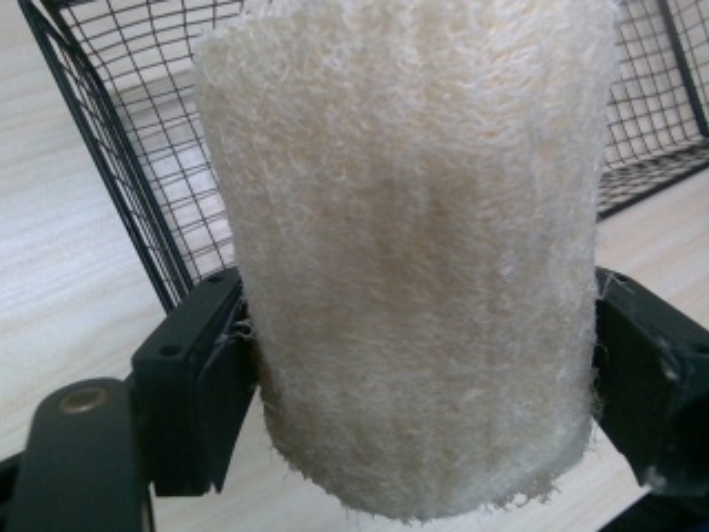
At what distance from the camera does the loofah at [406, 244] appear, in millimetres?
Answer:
~51 millimetres
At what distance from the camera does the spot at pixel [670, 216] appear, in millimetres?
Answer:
~328 millimetres
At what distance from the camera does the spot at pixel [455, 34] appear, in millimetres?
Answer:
~43 millimetres
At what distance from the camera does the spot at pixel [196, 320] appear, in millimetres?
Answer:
~78 millimetres
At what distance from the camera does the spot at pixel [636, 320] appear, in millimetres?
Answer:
~73 millimetres
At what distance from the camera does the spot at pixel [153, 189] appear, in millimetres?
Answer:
~237 millimetres
